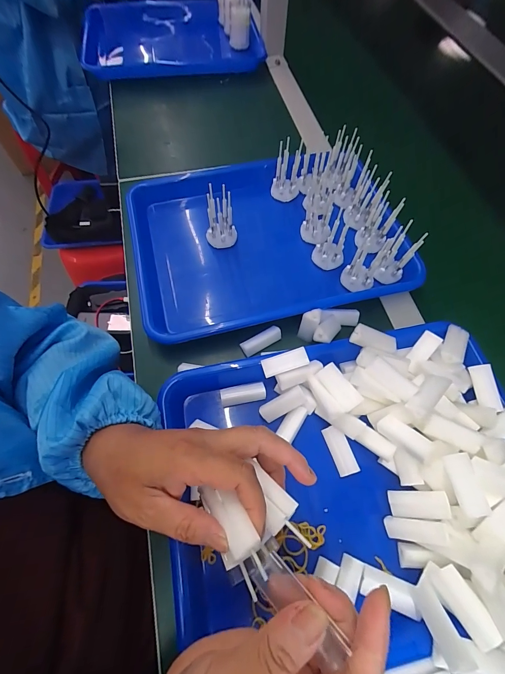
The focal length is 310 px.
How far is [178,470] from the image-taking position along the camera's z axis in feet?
0.61

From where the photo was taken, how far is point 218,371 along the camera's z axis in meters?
0.32

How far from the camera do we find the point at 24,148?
114.1cm

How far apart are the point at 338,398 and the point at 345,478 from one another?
0.08 metres

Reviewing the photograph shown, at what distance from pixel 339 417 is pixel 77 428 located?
21.0 centimetres

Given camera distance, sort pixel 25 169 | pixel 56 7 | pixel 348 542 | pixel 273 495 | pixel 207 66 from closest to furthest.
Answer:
pixel 273 495
pixel 348 542
pixel 207 66
pixel 56 7
pixel 25 169

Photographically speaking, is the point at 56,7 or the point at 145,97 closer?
the point at 145,97

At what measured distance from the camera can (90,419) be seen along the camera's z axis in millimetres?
220

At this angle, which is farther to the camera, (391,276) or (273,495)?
(391,276)

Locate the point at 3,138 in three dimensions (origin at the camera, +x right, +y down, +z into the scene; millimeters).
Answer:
(-939, -750, 1182)

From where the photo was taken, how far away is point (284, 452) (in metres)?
0.21

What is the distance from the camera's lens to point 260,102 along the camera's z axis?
603mm

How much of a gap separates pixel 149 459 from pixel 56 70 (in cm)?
96.8

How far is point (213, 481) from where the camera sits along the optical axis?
0.19 m

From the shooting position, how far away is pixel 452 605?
23.1 centimetres

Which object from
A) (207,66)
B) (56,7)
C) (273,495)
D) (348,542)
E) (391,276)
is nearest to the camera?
(273,495)

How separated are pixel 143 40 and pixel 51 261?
907 millimetres

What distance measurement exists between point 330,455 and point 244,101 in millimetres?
642

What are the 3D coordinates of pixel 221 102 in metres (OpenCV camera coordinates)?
(-0.059, -0.453, 0.606)

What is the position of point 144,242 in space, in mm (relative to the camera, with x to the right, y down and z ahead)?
(-146, -127, 423)

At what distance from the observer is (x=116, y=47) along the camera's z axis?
654mm

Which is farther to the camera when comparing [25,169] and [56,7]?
[25,169]

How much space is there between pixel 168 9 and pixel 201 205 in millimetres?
495
